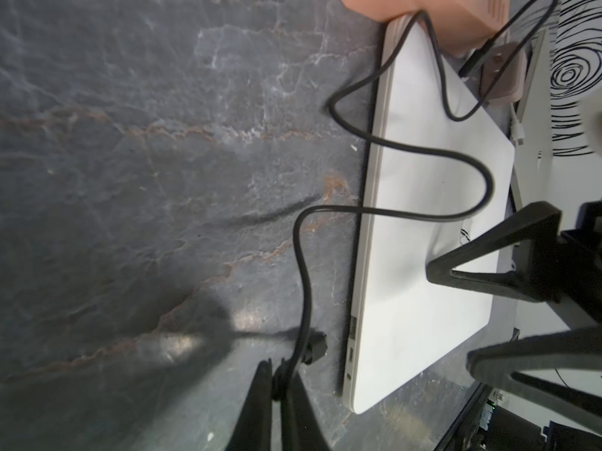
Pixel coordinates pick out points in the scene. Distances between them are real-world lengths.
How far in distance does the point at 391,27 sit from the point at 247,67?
0.308 feet

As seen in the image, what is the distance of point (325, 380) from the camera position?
0.480ft

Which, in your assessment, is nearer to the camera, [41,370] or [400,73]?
[41,370]

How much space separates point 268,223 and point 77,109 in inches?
2.76

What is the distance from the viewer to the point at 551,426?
0.37 metres

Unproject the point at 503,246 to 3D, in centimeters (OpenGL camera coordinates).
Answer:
(13.1, -1.3, -18.0)

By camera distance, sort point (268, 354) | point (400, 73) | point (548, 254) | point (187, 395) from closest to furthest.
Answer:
point (187, 395) < point (268, 354) < point (400, 73) < point (548, 254)

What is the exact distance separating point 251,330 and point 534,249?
7.35 inches

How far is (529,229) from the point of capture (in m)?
0.17

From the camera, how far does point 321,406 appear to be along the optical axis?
14.6cm

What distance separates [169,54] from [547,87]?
23.45 inches

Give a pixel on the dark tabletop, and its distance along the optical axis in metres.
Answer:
(72, 195), 0.061 metres

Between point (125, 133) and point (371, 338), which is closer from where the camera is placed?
point (125, 133)

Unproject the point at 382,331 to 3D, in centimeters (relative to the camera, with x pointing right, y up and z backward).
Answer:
(4.8, -6.1, -16.0)

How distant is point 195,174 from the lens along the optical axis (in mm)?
83

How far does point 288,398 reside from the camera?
0.07 meters

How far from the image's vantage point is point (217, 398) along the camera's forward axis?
9.8 centimetres

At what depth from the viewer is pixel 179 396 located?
8.7 centimetres
